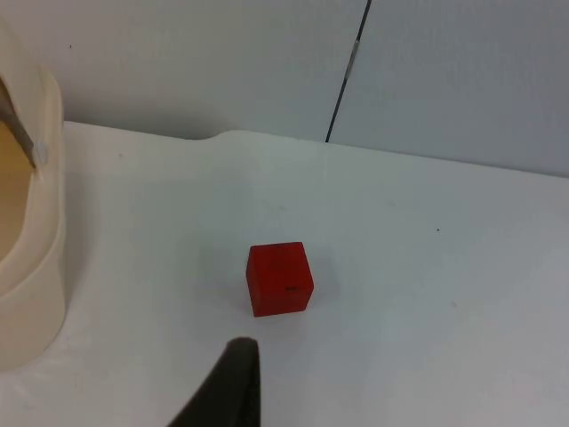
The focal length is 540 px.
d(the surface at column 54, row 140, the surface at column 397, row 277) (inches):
13.6
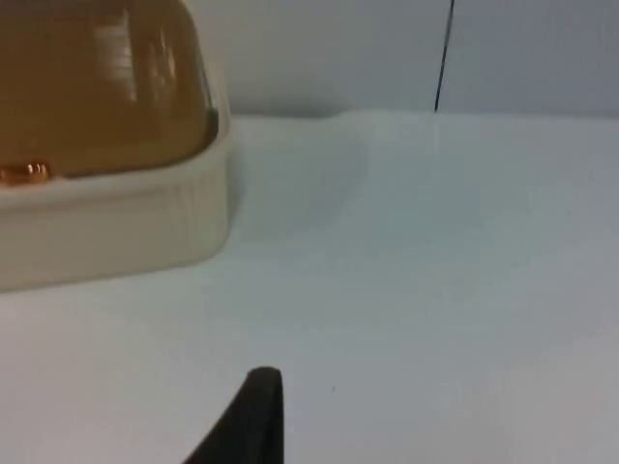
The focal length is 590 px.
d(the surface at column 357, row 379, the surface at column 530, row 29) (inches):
19.2
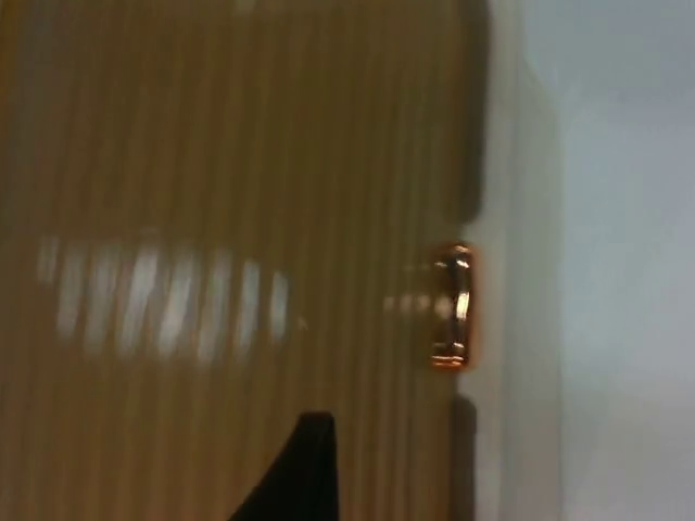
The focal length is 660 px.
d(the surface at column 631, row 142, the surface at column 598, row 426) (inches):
5.6
